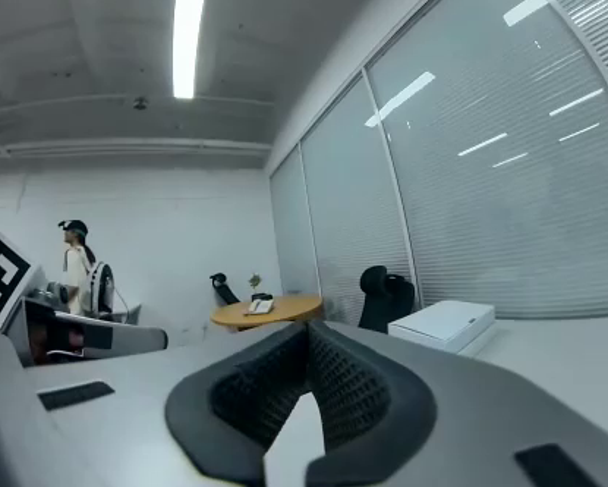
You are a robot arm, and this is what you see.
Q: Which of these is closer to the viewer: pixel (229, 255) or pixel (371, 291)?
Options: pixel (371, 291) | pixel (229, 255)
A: pixel (371, 291)
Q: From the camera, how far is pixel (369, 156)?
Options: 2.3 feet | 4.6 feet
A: 4.6 feet
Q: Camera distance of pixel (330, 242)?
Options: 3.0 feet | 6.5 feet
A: 6.5 feet
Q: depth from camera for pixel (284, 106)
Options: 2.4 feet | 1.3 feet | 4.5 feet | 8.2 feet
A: 8.2 feet
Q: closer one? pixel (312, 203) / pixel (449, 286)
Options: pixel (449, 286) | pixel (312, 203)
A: pixel (449, 286)
